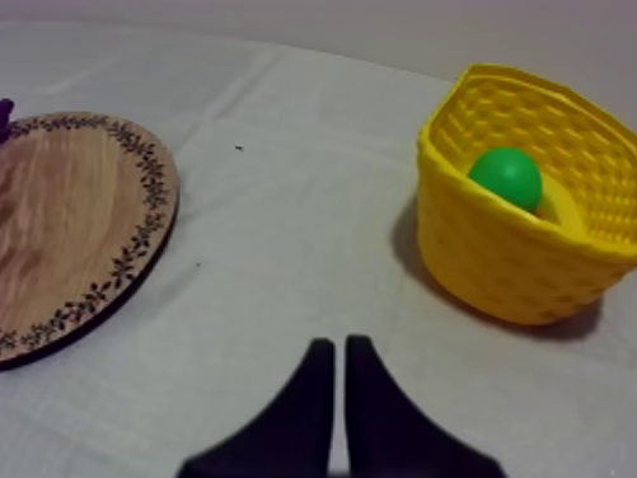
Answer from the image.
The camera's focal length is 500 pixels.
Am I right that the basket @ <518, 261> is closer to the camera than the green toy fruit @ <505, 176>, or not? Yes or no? Yes.
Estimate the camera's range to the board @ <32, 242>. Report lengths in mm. It's about 352 mm away.
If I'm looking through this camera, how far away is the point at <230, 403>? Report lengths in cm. It's 28.0 cm away.
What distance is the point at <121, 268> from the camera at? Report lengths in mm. I'd estimate 333 mm.
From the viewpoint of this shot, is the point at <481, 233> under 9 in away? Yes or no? No.
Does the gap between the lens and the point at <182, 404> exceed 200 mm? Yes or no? Yes.
